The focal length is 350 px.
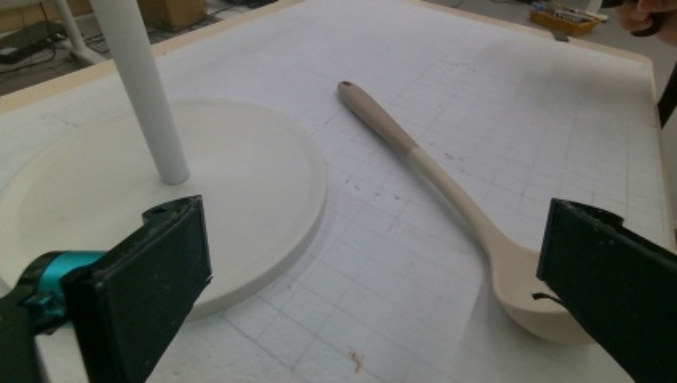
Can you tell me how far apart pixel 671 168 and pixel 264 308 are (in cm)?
37.3

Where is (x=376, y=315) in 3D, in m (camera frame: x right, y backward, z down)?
(0.020, -0.189, 0.067)

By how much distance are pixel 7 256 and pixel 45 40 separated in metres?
2.214

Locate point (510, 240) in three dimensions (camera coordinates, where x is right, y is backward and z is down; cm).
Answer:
(11.1, -22.4, 3.1)

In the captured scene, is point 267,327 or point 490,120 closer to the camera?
point 267,327

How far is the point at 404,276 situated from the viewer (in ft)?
0.680

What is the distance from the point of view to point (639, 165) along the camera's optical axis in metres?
0.308

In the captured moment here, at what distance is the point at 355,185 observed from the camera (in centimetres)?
26.1

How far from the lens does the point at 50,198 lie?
0.716ft

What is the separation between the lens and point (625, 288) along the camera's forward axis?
0.070 meters

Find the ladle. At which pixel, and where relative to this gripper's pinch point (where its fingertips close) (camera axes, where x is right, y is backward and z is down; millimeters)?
[446, 184], offset (69, -140, -13)

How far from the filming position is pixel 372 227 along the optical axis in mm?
233

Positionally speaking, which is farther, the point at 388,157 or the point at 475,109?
the point at 475,109

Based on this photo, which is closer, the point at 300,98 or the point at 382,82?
the point at 300,98

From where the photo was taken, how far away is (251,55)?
0.411 meters

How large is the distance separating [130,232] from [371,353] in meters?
0.154

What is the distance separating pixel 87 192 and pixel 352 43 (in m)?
0.357

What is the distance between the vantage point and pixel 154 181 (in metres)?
0.235
